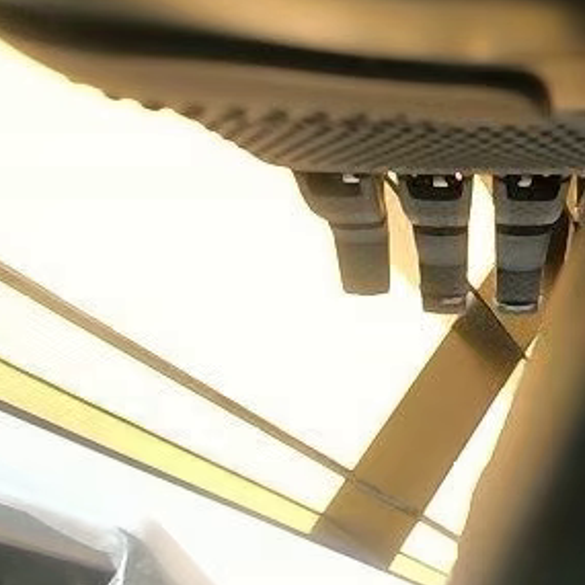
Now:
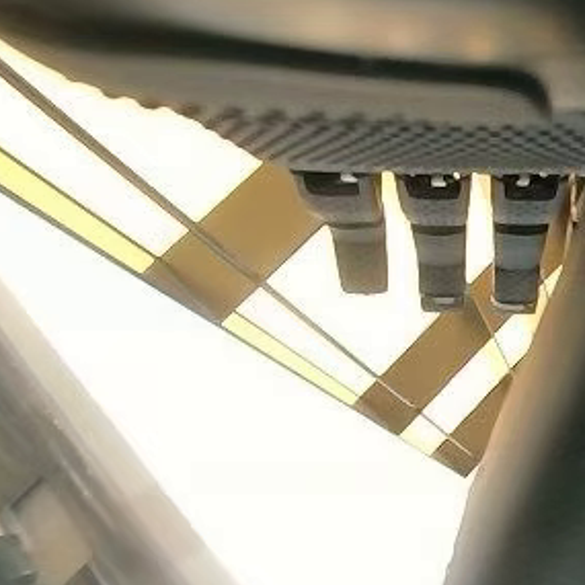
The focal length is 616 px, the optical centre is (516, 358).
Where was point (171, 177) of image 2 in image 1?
[323, 435]
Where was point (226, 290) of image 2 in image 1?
[382, 529]
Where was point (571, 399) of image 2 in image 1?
on the gripper
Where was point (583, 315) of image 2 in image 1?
on the gripper
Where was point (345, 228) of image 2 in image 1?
on the gripper
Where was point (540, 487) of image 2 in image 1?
on the gripper
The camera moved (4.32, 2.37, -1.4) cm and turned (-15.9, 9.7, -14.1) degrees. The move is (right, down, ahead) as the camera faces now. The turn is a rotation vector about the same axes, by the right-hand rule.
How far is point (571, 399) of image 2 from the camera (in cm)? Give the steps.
Same point in image 1: it moves with the camera, so can't triangulate
Estimated depth: about 6.3 cm
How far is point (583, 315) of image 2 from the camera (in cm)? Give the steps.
Same point in image 1: it moves with the camera, so can't triangulate
Estimated depth: about 6.2 cm
